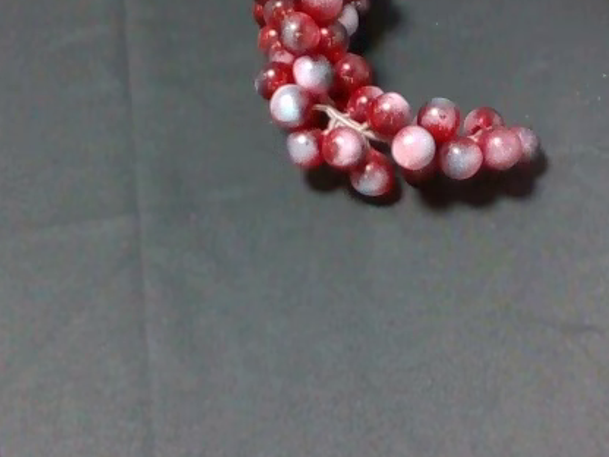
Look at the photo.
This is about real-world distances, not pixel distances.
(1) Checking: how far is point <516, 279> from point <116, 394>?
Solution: Close to 0.169 metres.
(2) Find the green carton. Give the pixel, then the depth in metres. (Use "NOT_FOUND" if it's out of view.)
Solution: NOT_FOUND
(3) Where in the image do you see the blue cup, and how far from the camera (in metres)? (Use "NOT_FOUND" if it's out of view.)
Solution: NOT_FOUND
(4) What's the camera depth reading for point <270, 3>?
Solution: I'd say 0.397 metres.
